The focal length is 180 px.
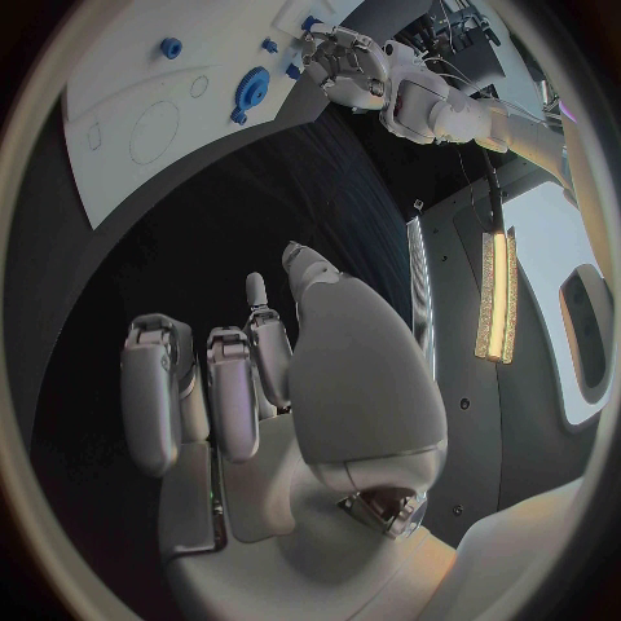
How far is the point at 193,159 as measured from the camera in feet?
0.725

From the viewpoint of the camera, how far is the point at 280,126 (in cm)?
40.0

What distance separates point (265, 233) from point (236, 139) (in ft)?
1.367

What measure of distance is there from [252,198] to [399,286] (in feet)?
5.437

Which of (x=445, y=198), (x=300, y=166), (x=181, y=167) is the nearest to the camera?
(x=181, y=167)

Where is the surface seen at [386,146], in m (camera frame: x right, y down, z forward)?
(1.409, -2.277, 2.353)

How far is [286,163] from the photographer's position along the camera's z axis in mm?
887

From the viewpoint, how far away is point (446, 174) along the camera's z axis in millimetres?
2222

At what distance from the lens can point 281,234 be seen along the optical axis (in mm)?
761

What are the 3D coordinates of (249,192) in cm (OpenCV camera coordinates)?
(-24.4, -41.2, 67.4)

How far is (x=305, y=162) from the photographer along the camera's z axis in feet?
3.382

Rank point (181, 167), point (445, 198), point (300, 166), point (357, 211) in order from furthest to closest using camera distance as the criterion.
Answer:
point (445, 198), point (357, 211), point (300, 166), point (181, 167)

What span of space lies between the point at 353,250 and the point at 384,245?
2.457 feet

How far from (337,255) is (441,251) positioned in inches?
86.23

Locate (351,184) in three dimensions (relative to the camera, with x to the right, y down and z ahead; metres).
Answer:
(0.440, -0.963, 1.478)

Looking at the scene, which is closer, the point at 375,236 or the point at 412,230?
the point at 375,236

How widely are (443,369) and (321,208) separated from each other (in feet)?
5.276

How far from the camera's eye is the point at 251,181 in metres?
0.691

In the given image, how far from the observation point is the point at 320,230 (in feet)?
3.167

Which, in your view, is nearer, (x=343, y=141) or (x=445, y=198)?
(x=343, y=141)

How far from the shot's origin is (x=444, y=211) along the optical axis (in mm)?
2414

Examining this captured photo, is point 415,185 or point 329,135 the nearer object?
point 329,135

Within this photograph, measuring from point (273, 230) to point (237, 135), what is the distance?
455mm
